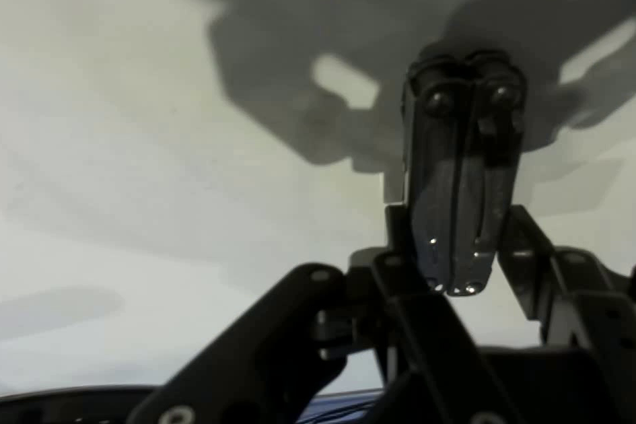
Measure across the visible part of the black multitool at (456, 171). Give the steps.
Actual span ≈ 3.2 cm
Edges: (405, 167), (516, 176)
Span in the image = √((516 − 405)² + (176 − 167)²) = 111 px
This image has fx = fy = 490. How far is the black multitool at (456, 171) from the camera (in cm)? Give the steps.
Distance from the camera = focal length × actual span ÷ span in the image = 490 × 3.2 ÷ 111 = 14.1 cm
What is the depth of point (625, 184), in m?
0.206
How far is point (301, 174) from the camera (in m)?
0.167
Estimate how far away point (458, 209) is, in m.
0.148
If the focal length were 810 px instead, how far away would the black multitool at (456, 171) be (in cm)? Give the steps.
Distance from the camera = focal length × actual span ÷ span in the image = 810 × 3.2 ÷ 111 = 23.4 cm
